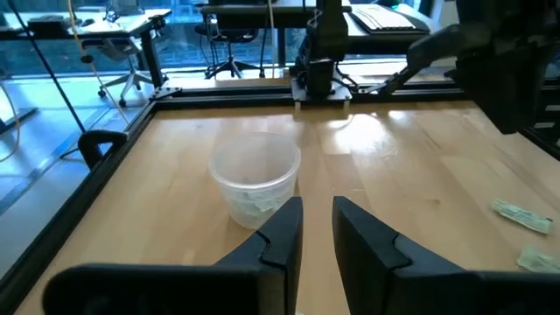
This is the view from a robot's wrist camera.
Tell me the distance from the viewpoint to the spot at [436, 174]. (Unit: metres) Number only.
0.4
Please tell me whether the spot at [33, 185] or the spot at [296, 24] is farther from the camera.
spot at [33, 185]
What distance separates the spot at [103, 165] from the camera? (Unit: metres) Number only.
0.4
